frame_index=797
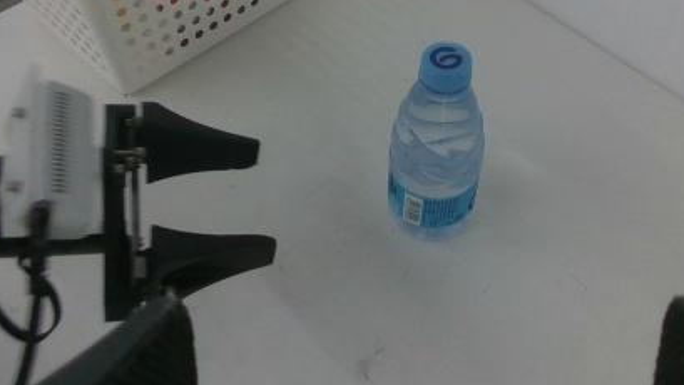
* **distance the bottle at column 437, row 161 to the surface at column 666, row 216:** 213 millimetres
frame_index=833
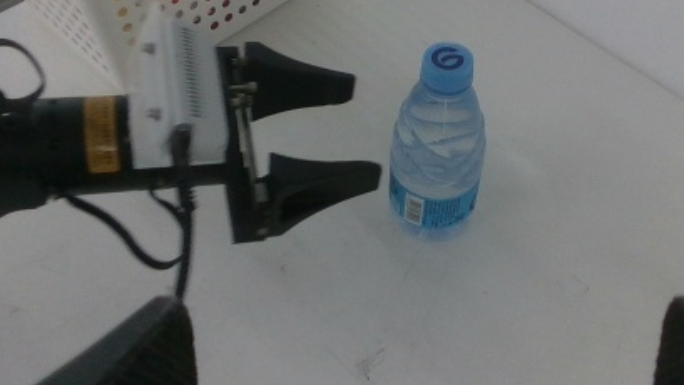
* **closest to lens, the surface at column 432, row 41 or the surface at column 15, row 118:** the surface at column 15, row 118
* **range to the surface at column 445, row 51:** 440 millimetres
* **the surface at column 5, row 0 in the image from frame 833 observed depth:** 754 millimetres
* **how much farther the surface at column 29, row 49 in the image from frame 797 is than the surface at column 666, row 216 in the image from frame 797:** 106 millimetres
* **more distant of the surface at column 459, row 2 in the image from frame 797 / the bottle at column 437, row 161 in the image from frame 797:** the surface at column 459, row 2 in the image from frame 797
